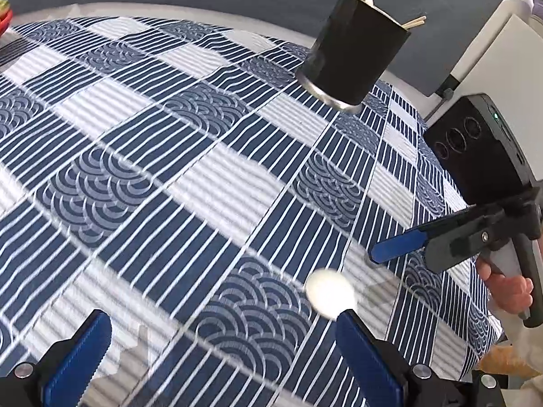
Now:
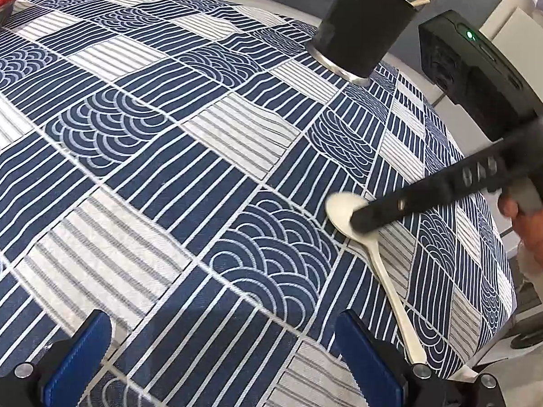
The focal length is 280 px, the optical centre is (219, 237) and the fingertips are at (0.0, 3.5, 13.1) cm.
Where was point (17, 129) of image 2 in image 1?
[9, 195]
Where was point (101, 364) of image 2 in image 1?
out of view
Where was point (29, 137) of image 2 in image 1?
[21, 205]
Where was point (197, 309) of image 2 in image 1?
[185, 372]
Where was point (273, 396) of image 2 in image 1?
out of view
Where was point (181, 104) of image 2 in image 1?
[167, 162]
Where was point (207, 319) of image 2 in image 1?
[195, 380]
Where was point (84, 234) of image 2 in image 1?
[82, 308]
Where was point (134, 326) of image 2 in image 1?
[132, 388]
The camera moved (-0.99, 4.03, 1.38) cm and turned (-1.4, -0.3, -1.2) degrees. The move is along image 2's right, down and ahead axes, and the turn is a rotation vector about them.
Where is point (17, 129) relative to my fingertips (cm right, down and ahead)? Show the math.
Match in image 1: (9, 195)
Lens distortion: too large to triangulate
Depth ≈ 15.6 cm
Right of the camera ≈ -15.0 cm
Down from the camera ≈ -8.0 cm
Offset = (right, down, depth) - fingertips = (-15.0, -8.0, 15.6) - (0.0, 3.5, 13.1) = (-15.0, -11.5, 2.5) cm
Between the fingers? no
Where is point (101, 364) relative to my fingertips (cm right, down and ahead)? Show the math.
Match in image 1: out of view, so can't triangulate
Depth ≈ 11.8 cm
Right of the camera ≈ -5.8 cm
Down from the camera ≈ 6.2 cm
Offset = (right, down, depth) - fingertips = (-5.8, 6.2, 11.8) - (0.0, 3.5, 13.1) = (-5.8, 2.7, -1.3) cm
Between the fingers? no
